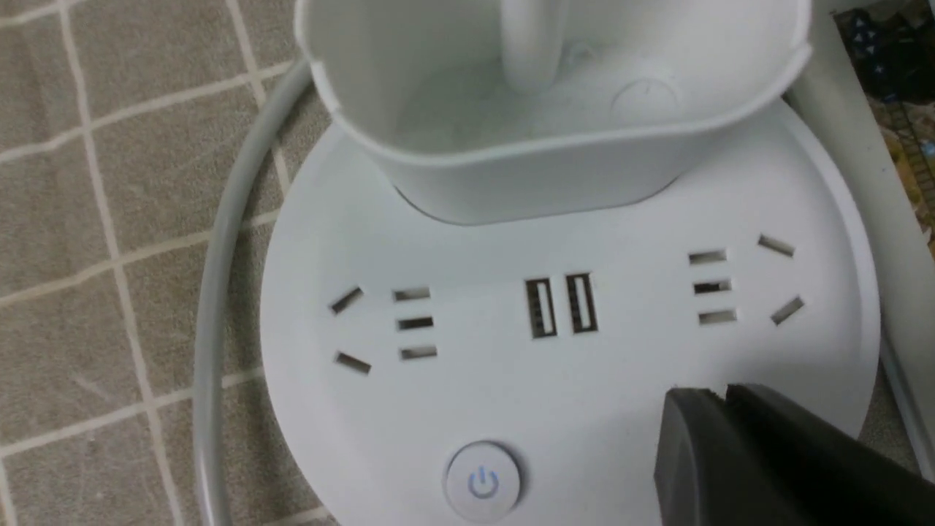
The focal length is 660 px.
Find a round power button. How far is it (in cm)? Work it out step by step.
Location: (482, 477)
Opposite edges: (449, 466), (516, 500)
Apparent span = √((516 - 449)² + (500 - 466)²) = 75 px
Physical span ≈ 1.5 cm
Distance = focal length · physical span / apparent span = 660 · 1.5 / 75 = 13.2 cm
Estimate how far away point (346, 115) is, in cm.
9.3
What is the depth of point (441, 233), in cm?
14.3
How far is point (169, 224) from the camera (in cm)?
17.7
